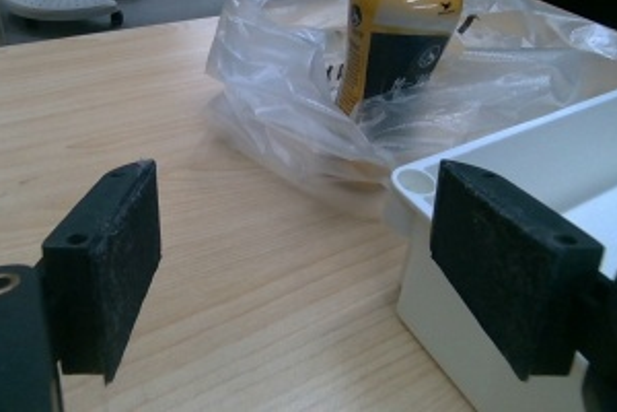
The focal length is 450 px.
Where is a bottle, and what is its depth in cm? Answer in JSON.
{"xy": [397, 11], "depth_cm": 21.8}
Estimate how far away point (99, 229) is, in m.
0.072
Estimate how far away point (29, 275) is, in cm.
6.7
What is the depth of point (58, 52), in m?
0.424
